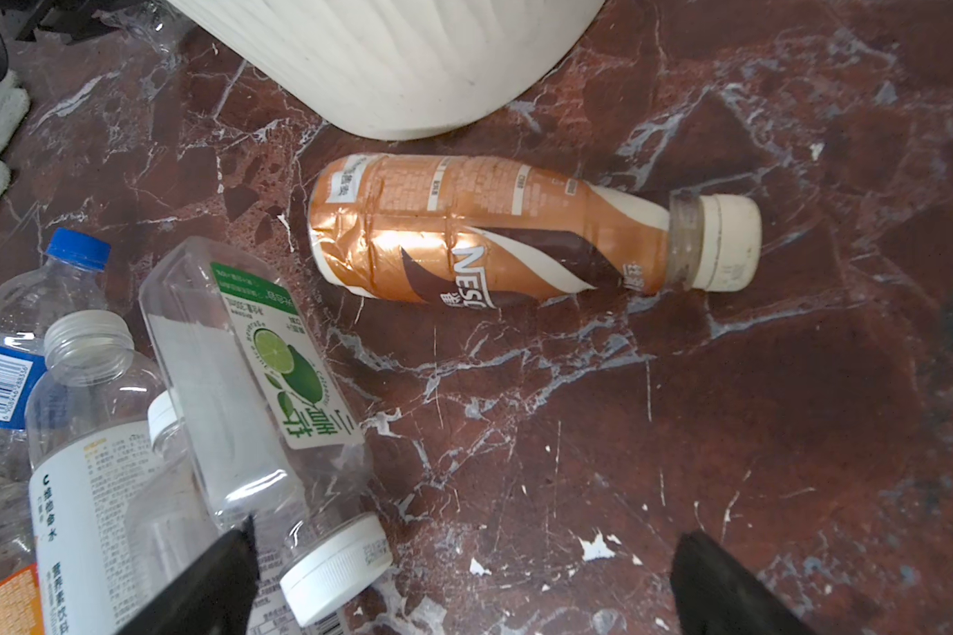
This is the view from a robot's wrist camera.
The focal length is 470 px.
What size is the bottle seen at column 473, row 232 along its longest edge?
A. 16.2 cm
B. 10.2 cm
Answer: A.
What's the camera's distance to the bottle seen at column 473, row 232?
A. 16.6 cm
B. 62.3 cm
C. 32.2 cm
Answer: A.
